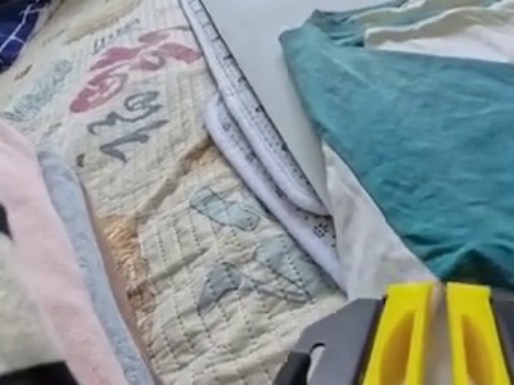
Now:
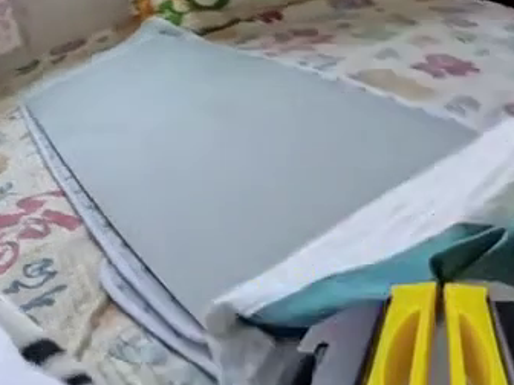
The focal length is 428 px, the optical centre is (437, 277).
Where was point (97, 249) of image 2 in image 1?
[210, 84]
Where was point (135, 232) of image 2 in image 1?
[256, 66]
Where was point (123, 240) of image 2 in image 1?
[241, 74]
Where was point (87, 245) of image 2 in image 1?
[202, 79]
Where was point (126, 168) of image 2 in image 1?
[264, 3]
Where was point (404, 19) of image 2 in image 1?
out of view
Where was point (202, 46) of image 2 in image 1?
out of view
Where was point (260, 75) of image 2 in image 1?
out of view
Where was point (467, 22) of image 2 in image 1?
out of view
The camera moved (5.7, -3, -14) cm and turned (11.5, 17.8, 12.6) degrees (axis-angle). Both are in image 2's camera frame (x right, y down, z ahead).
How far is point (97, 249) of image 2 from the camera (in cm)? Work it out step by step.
Match in image 1: (210, 84)
Lens distortion: too large to triangulate
Depth by eye ~ 50.9 cm
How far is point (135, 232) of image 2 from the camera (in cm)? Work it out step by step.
Match in image 1: (256, 66)
Lens distortion: too large to triangulate
Depth by eye ~ 50.4 cm
